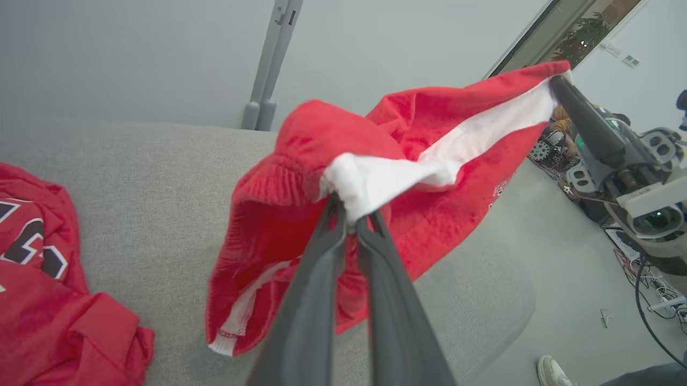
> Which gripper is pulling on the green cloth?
There's no green cloth being held; the cloth in the grippers is red with white trim.
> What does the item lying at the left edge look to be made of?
It looks like soft fabric.
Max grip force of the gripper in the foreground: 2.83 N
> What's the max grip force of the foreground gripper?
Its max grip force is 2.83 N.
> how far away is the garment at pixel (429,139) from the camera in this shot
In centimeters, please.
21.1 cm
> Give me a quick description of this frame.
Two robot grippers hold up a red garment with white trim over a gray surface, with another red garment lying at the left.
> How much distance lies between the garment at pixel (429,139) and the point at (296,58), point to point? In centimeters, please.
62.2 cm
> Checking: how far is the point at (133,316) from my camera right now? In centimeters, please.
20.7 cm
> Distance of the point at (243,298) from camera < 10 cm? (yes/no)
no
